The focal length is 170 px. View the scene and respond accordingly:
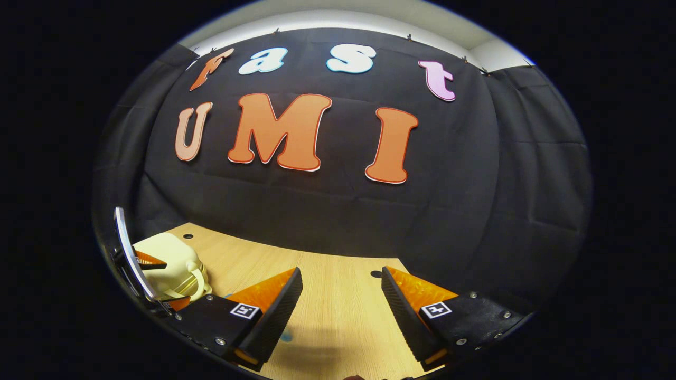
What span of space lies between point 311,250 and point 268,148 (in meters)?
0.456

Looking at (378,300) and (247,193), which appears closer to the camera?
(378,300)

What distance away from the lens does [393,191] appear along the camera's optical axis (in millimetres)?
564

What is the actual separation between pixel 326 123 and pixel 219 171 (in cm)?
44.0

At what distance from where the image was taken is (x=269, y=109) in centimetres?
47.1

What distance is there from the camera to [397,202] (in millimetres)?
577

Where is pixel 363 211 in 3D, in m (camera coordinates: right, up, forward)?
(0.078, -0.060, 0.581)

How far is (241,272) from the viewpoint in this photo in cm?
41.6

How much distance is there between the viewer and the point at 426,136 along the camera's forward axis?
51.9 cm

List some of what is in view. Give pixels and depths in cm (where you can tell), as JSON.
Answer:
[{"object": "suitcase", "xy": [166, 264]}, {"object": "tabletop", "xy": [375, 274], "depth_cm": 52.8}]

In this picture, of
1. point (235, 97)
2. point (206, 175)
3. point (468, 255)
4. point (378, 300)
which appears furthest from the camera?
point (468, 255)

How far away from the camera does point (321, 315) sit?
1.030 feet

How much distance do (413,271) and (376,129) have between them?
693 millimetres

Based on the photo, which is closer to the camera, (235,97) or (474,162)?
(235,97)

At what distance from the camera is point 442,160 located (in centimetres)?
54.1

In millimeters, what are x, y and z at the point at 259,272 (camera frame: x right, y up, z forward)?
(-257, -274, 443)

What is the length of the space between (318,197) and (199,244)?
0.538 meters

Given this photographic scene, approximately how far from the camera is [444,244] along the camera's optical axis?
0.623 m
